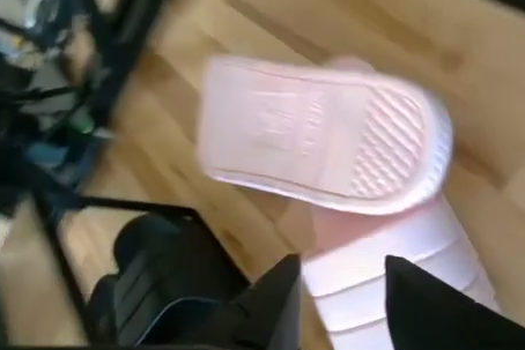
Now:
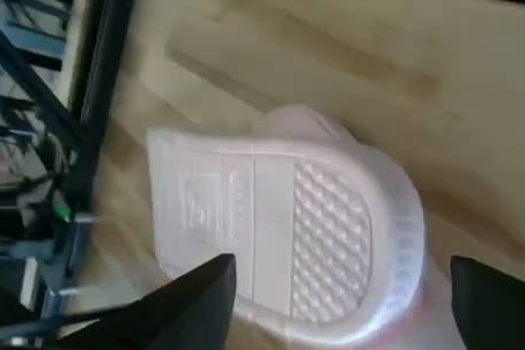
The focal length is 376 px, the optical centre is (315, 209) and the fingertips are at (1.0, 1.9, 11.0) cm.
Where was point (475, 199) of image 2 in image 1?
[476, 145]
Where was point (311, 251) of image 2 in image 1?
[374, 149]
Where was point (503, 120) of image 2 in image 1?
[506, 94]
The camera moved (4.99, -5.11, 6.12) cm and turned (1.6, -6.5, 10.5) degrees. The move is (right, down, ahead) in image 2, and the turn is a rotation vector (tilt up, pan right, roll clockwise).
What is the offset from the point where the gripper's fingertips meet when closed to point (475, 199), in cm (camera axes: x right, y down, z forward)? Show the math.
Match in image 1: (476, 145)
Lens distortion: small
Corrected for the turn = (476, 145) rotated by (-1.6, 6.5, -10.5) degrees = (513, 119)
Disparity in y = 119 − 199 = -80 px
Pixels from centre = 119 − 209 = -90 px
Depth = (focal length × move down − pixels from centre × move ahead) ÷ disparity = (376 × (-5.11) − (-90) × 6.12) ÷ (-80) = (-1921.36 − (-550.8)) ÷ (-80) = -1370.56 ÷ (-80) = 17.1 cm
Right of the camera = (x − centre x) × depth ÷ focal length = (475 − 315) × 17.1 ÷ 376 = 7.3 cm
Down from the camera = (y − centre y) × depth ÷ focal length = (199 − 209) × 17.1 ÷ 376 = -0.5 cm
From the fingertips = (right, down, depth) − fingertips = (7.3, -0.5, 17.1) − (1.0, 1.9, 11.0) = (6.3, -2.4, 6.1) cm
Would closing now pinch that exact spot? no
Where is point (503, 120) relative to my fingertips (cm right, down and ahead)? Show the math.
Match in image 1: (506, 94)
Lens distortion: small
Corrected for the turn = (506, 94) rotated by (-1.6, 6.5, -10.5) degrees = (535, 60)
Disparity in y = 60 − 120 = -60 px
Pixels from centre = 60 − 209 = -149 px
Depth = (focal length × move down − pixels from centre × move ahead) ÷ disparity = (376 × (-5.11) − (-149) × 6.12) ÷ (-60) = (-1921.36 − (-911.88)) ÷ (-60) = -1009.48 ÷ (-60) = 16.8 cm
Right of the camera = (x − centre x) × depth ÷ focal length = (503 − 315) × 16.8 ÷ 376 = 8.4 cm
Down from the camera = (y − centre y) × depth ÷ focal length = (120 − 209) × 16.8 ÷ 376 = -4.0 cm
From the fingertips = (right, down, depth) − fingertips = (8.4, -4.0, 16.8) − (1.0, 1.9, 11.0) = (7.4, -5.9, 5.8) cm
Would closing now pinch that exact spot? no
